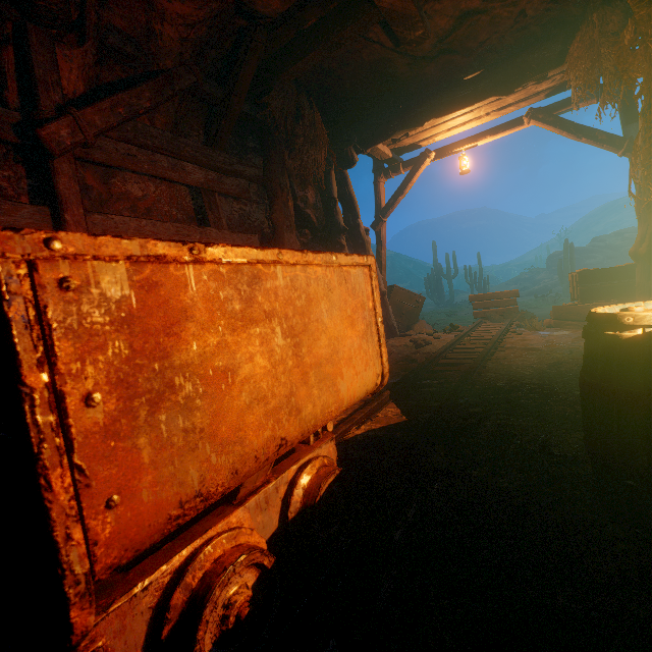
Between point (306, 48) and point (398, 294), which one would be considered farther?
point (398, 294)

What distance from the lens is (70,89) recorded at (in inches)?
109

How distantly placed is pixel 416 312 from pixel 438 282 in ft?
66.2

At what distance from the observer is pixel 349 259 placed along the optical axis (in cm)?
153

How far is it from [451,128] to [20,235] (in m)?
8.33

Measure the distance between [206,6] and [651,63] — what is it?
3851mm

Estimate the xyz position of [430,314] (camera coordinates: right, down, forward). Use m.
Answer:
(5.98, -0.67, 18.67)

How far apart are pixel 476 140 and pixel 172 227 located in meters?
6.81

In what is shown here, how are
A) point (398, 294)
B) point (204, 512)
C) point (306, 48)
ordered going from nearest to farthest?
point (204, 512) → point (306, 48) → point (398, 294)

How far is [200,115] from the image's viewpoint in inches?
162

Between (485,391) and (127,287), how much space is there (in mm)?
3506

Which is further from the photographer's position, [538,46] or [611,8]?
[538,46]

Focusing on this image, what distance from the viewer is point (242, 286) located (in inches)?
39.6

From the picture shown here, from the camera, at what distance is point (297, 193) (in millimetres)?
5660

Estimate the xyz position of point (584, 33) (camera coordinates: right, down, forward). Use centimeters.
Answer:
(293, -332, 369)

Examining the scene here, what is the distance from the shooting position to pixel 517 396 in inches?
115

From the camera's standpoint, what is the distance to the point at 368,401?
3727 millimetres

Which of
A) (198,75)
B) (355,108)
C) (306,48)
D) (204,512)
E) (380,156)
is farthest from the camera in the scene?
(380,156)

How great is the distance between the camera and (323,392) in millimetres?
1311

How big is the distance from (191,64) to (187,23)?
33cm

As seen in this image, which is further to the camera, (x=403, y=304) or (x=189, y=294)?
(x=403, y=304)

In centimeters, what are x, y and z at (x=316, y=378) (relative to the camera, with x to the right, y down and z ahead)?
(-4, 21, 128)

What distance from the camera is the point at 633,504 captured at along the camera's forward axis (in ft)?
4.61
